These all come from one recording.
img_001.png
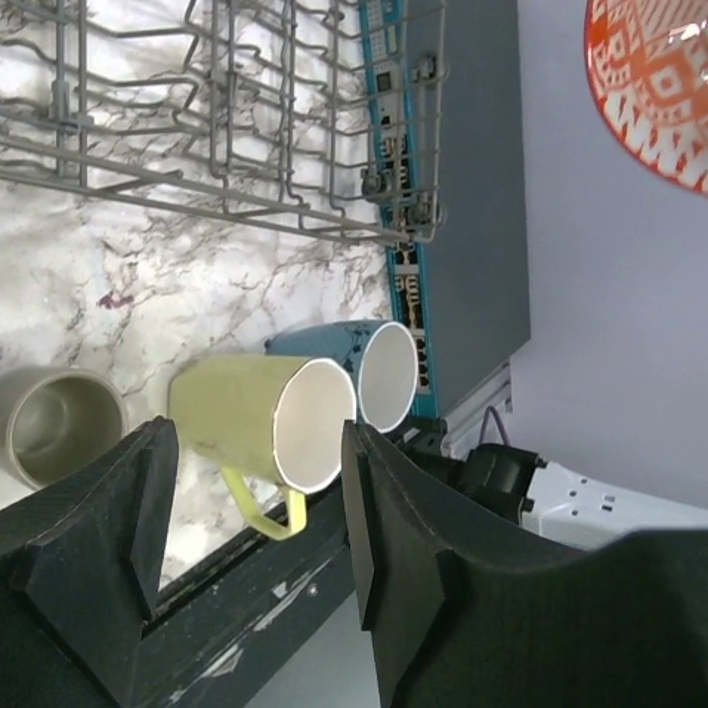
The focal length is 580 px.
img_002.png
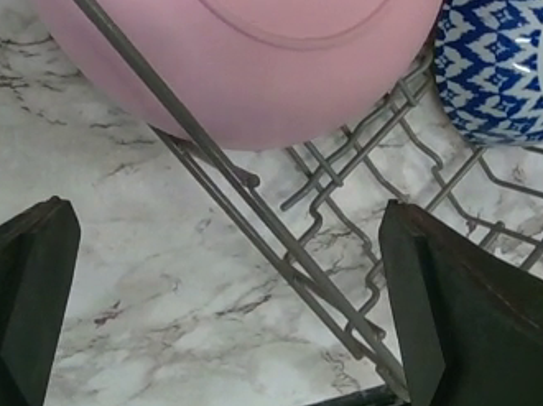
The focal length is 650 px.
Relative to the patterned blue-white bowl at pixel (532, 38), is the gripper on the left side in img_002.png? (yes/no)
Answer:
yes
